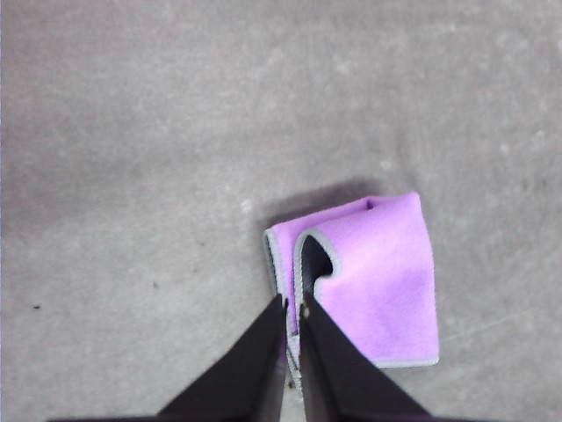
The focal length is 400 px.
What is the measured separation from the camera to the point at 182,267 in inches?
11.39

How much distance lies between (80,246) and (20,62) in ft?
0.43

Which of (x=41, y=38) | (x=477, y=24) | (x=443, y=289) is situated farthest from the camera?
(x=477, y=24)

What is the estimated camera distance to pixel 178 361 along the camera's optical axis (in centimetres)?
28.2

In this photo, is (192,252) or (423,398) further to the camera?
(423,398)

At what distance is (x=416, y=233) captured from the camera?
0.952 feet

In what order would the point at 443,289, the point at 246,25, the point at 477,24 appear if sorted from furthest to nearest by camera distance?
1. the point at 477,24
2. the point at 443,289
3. the point at 246,25

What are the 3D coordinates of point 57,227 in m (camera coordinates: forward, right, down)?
(0.270, -0.158, 0.011)

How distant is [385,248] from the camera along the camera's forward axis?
0.919ft

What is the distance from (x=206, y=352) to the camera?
288 millimetres

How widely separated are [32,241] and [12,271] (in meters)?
0.02

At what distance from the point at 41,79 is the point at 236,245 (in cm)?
17.7

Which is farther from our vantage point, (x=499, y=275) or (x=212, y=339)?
(x=499, y=275)

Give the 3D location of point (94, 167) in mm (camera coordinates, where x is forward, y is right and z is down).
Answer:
(280, -138, -30)

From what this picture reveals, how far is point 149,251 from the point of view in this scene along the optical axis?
11.19 inches

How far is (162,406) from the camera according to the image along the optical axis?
10.88 inches

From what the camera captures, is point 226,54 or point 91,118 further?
point 226,54

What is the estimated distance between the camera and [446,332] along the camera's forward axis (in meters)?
0.34

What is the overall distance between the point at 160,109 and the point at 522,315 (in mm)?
359

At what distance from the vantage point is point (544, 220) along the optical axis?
383 mm

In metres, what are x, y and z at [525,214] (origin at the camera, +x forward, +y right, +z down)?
(0.377, 0.219, 0.003)

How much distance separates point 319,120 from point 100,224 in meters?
0.18

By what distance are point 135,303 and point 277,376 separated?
8.43 inches
